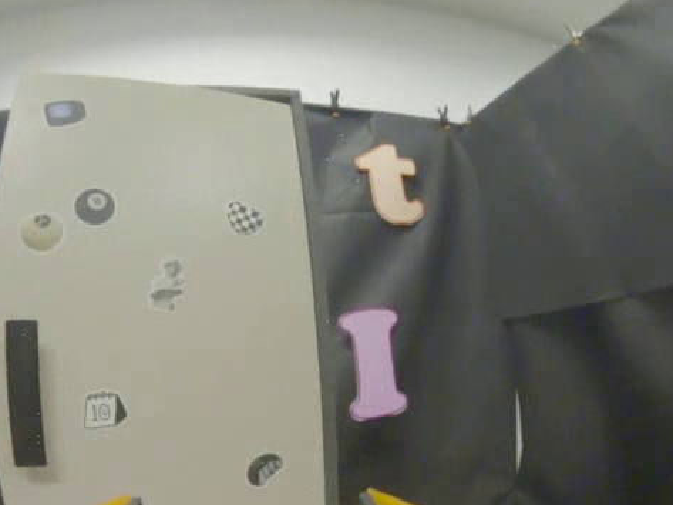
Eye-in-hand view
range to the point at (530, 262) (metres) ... 1.25
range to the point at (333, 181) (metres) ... 1.34
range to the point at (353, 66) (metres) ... 1.63
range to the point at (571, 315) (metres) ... 1.08
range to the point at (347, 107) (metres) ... 1.47
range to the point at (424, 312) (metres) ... 1.29
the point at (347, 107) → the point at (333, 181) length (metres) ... 0.34
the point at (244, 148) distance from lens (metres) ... 0.56
